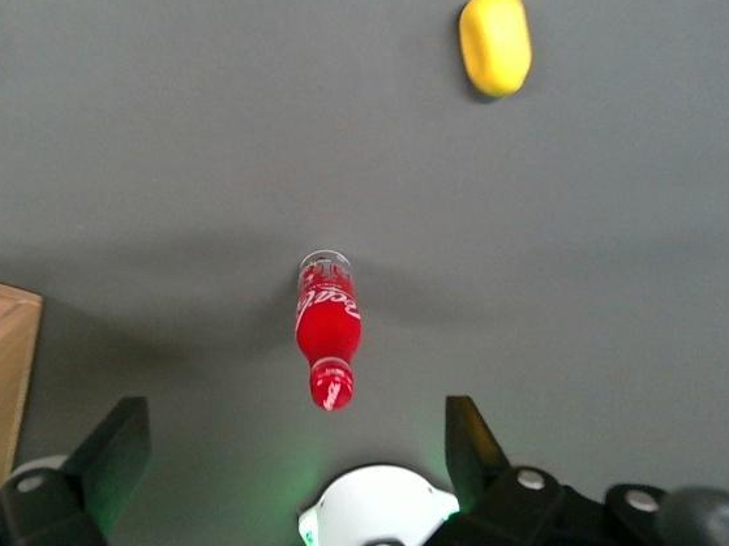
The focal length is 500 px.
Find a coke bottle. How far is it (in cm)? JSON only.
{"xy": [326, 327], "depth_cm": 34.8}
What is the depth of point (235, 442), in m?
0.543
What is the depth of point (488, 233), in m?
0.482
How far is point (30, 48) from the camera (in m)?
0.408
